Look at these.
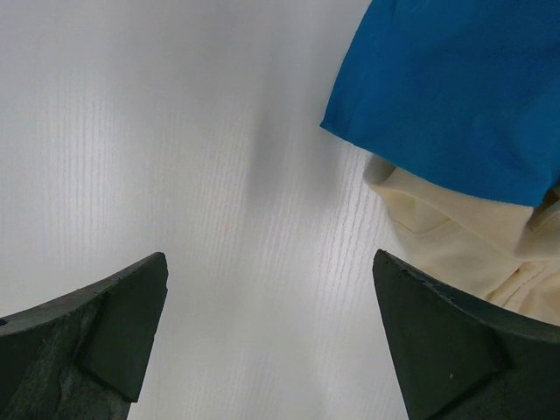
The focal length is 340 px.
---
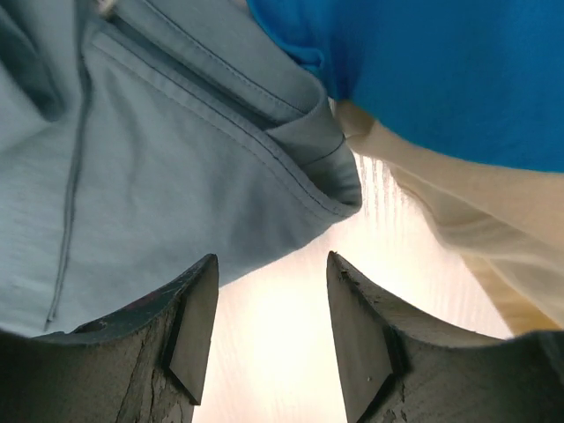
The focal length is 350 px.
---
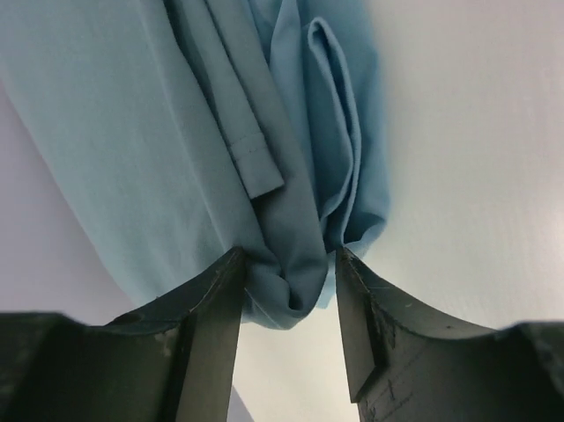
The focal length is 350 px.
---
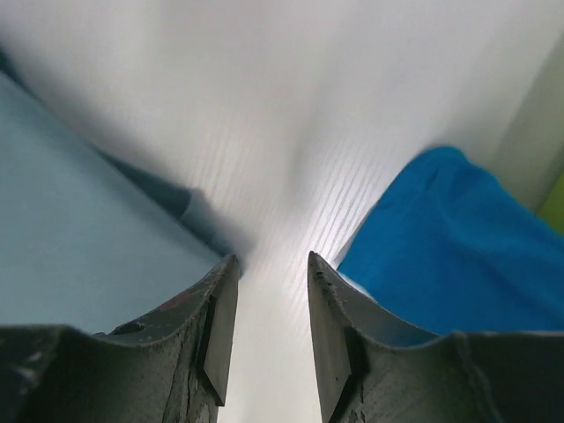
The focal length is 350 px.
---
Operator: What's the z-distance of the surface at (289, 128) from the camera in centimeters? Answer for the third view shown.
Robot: Roughly 13.3 cm from the viewpoint.
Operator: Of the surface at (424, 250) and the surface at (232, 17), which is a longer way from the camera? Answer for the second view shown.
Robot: Farther: the surface at (424, 250)
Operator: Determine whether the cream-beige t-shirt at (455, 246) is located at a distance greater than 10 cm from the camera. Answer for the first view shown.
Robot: Yes
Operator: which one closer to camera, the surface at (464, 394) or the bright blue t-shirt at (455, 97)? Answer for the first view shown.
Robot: Pretty sure it's the surface at (464, 394).
